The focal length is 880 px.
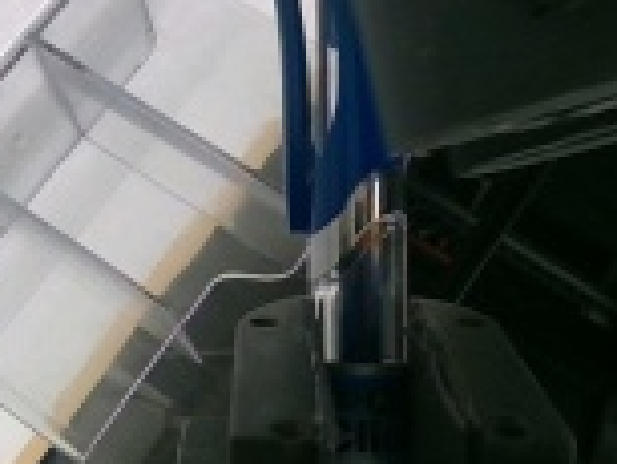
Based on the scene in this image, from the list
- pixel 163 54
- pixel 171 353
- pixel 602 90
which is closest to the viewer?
pixel 602 90

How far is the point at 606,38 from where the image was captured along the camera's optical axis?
83 millimetres

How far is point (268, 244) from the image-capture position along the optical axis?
0.718ft

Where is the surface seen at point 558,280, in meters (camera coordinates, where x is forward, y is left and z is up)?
(1.909, -0.538, -0.108)

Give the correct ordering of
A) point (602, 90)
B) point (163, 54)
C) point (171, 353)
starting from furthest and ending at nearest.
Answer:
point (163, 54), point (171, 353), point (602, 90)

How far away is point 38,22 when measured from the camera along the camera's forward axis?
244mm

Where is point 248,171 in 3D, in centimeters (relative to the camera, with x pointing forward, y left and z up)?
(22.6, 1.6, 1.5)

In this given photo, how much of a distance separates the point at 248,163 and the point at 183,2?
0.05m

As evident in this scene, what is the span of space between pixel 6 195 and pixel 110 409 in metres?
0.06

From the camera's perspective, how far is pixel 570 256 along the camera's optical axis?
1.91 m

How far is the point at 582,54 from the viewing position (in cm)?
8.3

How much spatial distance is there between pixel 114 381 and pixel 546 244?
180.2cm

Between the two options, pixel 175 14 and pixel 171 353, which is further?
pixel 175 14

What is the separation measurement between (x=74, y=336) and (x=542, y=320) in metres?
1.79

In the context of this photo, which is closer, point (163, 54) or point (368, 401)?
point (368, 401)

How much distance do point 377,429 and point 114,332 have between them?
0.442ft

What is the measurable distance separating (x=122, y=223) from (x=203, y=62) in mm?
50

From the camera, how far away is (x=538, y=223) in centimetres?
192.4

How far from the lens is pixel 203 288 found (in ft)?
0.71

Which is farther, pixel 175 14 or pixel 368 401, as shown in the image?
pixel 175 14

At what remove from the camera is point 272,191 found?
0.735 feet

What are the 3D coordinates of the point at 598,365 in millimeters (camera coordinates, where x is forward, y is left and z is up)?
(1874, -620, -287)

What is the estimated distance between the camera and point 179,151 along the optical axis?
229 mm
